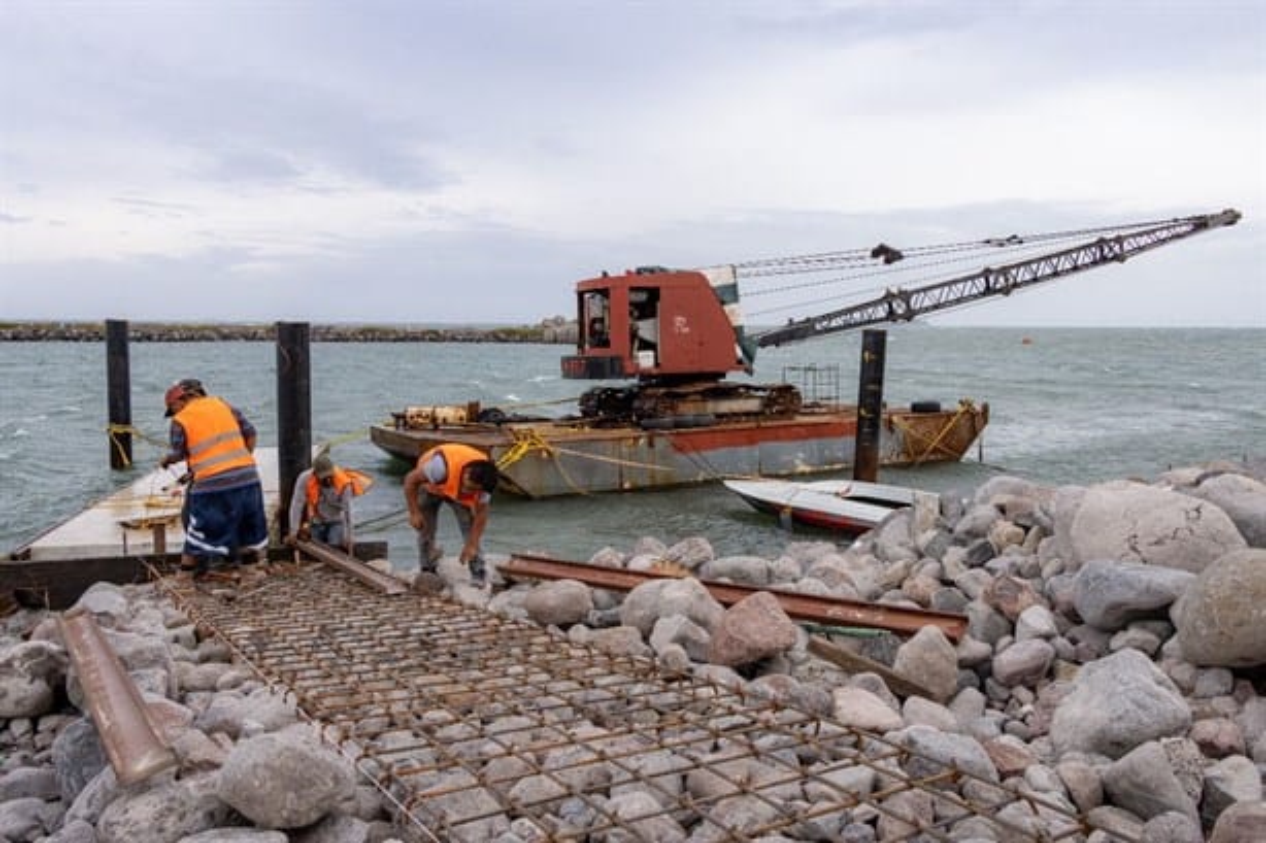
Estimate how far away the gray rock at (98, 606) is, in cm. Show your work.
Opposite edges: (82, 594), (130, 617)
Actual size ≈ 33.3 cm
Size in pixels = √((130 - 82)² + (617 - 594)²) = 53 px
Focal length ≈ 1060 px
Distance = focal length × actual size / size in pixels = 1060 × 33.3 / 53 = 666.0 cm
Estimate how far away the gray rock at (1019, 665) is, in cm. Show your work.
Opposite edges: (991, 661), (1054, 661)
Actual size ≈ 35.2 cm
Size in pixels = 1054 - 991 = 63 px
Distance = focal length × actual size / size in pixels = 1060 × 35.2 / 63 = 592.3 cm
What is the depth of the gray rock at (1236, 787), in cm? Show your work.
Opposite edges: (1203, 786), (1265, 786)
Actual size ≈ 26.5 cm
Size in pixels = 1265 - 1203 = 62 px
Distance = focal length × actual size / size in pixels = 1060 × 26.5 / 62 = 453.1 cm
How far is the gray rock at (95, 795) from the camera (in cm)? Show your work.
Opposite edges: (112, 767), (65, 823)
Actual size ≈ 27.0 cm
Size in pixels = √((112 - 65)² + (823 - 767)²) = 73 px
Distance = focal length × actual size / size in pixels = 1060 × 27.0 / 73 = 392.1 cm
